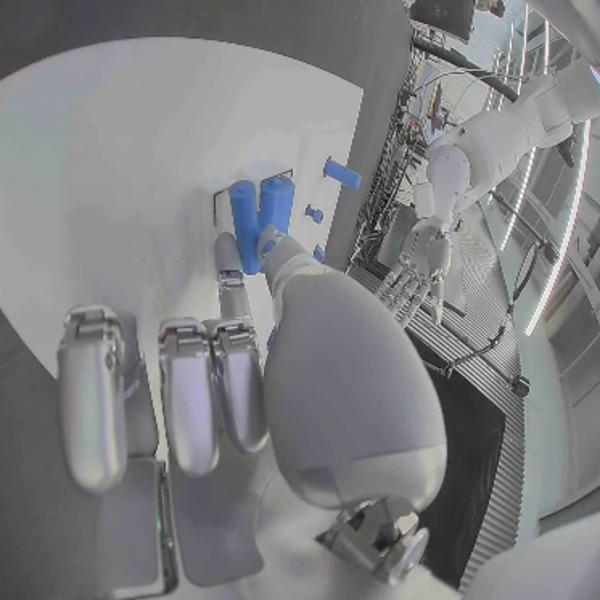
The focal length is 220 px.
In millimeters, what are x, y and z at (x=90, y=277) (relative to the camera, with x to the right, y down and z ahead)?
(-100, -8, 73)

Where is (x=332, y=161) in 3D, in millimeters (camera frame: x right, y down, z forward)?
(40, -130, 235)

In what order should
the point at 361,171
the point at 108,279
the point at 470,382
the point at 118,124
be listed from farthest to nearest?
the point at 470,382
the point at 361,171
the point at 108,279
the point at 118,124

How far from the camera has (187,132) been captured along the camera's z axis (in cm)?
9.0

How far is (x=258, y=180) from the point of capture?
157 millimetres

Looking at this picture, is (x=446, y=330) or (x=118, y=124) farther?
(x=446, y=330)

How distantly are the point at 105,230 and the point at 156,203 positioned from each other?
2.9 cm

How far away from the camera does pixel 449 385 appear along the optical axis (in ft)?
3.482

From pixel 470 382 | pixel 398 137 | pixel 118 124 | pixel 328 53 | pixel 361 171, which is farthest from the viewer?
pixel 470 382

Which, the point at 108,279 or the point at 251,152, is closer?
the point at 108,279

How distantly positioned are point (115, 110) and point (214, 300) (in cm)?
13.8

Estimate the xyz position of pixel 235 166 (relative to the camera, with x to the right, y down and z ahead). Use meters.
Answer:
(-0.042, -0.072, 0.130)

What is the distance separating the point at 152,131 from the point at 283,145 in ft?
0.375

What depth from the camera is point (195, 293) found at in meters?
0.150

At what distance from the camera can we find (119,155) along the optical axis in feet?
0.214

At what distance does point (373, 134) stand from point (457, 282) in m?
0.606

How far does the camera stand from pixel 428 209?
0.343 m

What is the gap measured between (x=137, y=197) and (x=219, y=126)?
0.058m

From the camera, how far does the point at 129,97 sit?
5.7 centimetres

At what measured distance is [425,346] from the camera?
1050 millimetres

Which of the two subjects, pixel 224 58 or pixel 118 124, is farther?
pixel 224 58

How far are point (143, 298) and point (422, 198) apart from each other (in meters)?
0.415

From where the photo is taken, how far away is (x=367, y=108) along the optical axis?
0.313 m
